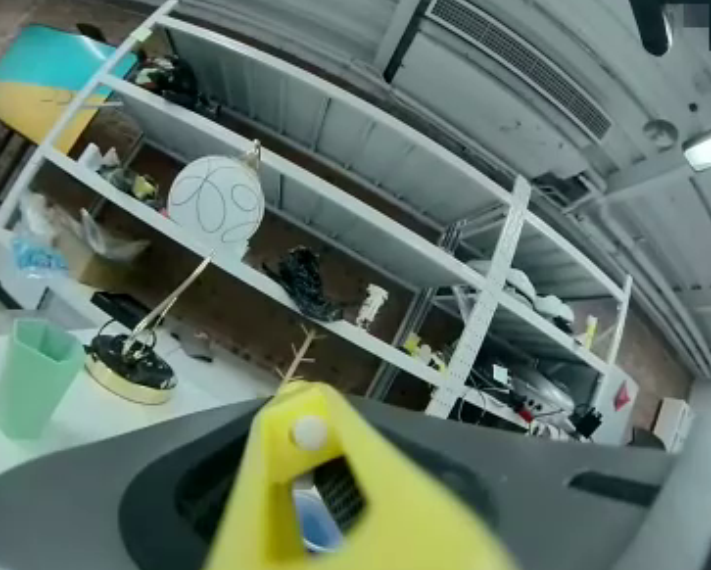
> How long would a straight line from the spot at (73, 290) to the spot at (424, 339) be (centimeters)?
181.9 cm
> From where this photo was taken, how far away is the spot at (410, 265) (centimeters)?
151.7 cm
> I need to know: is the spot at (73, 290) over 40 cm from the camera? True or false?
true
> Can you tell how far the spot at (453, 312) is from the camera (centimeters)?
186.1 cm
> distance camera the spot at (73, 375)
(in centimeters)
17.8 cm
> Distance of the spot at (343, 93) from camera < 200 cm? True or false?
true
